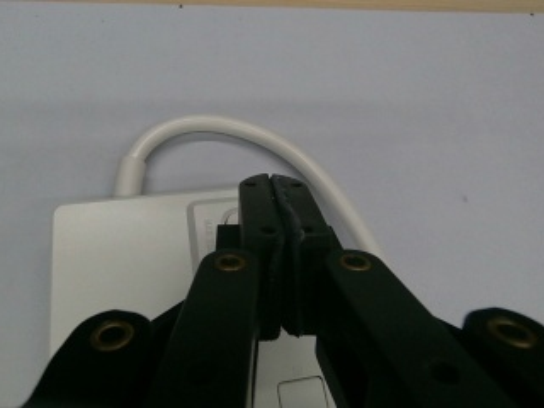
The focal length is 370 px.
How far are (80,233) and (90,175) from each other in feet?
0.13

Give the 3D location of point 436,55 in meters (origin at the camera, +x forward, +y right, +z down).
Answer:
(0.199, 0.085, -0.078)

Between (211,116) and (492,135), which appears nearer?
(211,116)

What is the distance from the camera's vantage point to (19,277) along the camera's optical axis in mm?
124

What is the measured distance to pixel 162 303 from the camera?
108 millimetres

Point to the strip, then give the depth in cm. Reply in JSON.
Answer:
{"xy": [121, 272], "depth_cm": 10.9}

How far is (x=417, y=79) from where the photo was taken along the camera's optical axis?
0.19m

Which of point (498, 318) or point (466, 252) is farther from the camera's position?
point (466, 252)

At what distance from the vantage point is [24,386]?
11.3cm

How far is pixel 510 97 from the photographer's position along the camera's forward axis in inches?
7.78

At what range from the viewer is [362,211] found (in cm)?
15.9

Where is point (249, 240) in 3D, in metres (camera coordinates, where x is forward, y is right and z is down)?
(0.082, -0.005, 0.008)

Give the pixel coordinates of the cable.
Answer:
(225,128)

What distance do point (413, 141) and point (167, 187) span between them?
0.375 ft

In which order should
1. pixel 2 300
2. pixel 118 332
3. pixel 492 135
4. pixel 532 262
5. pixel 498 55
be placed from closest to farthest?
1. pixel 118 332
2. pixel 2 300
3. pixel 532 262
4. pixel 492 135
5. pixel 498 55

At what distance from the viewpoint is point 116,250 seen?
4.37 inches

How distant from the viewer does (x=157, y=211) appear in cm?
11.8

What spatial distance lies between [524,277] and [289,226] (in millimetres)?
128

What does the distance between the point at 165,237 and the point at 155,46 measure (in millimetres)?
103
